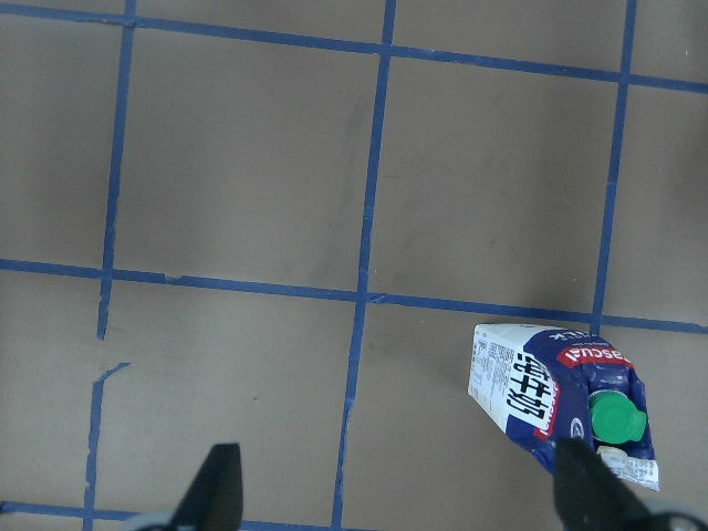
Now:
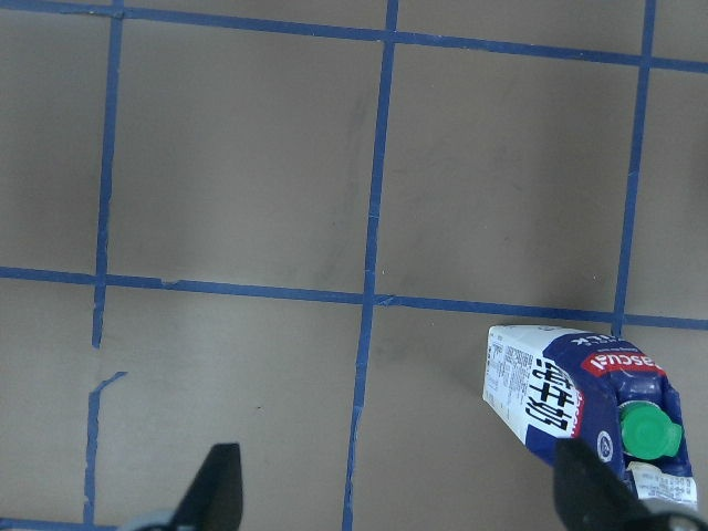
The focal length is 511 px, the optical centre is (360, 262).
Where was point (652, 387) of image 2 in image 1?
[620, 378]
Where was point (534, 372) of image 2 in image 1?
[515, 365]
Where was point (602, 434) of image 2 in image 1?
[574, 420]
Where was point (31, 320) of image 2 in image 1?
[39, 311]
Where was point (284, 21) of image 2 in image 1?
[287, 33]
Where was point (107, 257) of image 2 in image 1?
[114, 252]
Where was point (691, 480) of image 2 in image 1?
[654, 463]
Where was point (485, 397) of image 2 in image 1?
[470, 391]
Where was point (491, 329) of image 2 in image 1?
[477, 327]
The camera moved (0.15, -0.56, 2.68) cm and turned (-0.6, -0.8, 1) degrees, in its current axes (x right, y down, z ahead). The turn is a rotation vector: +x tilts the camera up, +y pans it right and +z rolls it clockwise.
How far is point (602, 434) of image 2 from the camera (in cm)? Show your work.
Match in image 1: (574, 420)
Lens distortion: small
Corrected for the turn = (574, 420) rotated by (0.6, 0.8, -1) degrees = (584, 411)
Parallax in y = 411 - 434 = -23 px
Pixels from centre = 411 - 262 = 149 px
Depth = (focal length · move down - pixels from centre · move ahead) / parallax = (511 · (-0.56) - 149 · 2.68) / (-23) = (-286.16 - 399.32) / (-23) = -685.48 / (-23) = 29.8 cm
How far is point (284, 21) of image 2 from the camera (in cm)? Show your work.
Match in image 1: (287, 33)
Lens distortion: small
Corrected for the turn = (287, 33) rotated by (0.6, 0.8, -1) degrees = (290, 28)
Parallax in y = 28 - 21 = 7 px, too small to triangulate
Estimated depth ≈ 45.4 cm
